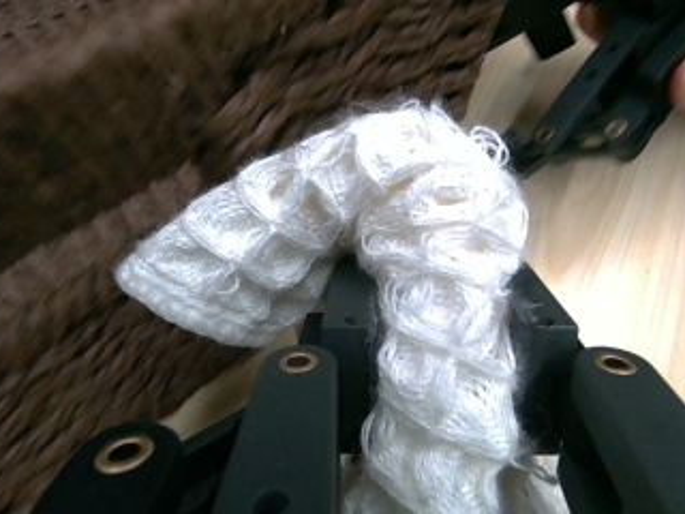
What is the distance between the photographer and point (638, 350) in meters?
0.163

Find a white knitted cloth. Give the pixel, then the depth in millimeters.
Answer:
(405, 266), 71 millimeters

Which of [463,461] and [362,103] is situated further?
[362,103]

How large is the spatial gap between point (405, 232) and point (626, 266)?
15.2cm

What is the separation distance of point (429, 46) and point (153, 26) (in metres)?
0.071

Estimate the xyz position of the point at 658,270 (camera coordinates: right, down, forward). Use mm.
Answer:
(130, 6, 179)

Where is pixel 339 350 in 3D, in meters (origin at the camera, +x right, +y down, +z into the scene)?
(0.000, 0.015, 0.073)

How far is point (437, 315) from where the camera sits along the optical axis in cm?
6.7

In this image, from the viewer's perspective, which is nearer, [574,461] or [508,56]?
[574,461]

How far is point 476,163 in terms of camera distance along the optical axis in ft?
0.232

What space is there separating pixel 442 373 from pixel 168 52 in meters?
0.060

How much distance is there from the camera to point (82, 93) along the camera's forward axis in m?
0.064

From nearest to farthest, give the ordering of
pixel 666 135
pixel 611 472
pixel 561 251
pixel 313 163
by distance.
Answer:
pixel 611 472 < pixel 313 163 < pixel 561 251 < pixel 666 135

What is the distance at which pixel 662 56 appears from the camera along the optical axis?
0.133 metres

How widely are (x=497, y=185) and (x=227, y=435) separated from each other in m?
0.055

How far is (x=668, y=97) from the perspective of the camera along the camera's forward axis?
0.442 feet

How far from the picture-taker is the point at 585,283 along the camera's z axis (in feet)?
0.580

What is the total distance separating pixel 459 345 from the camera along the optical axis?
66 millimetres
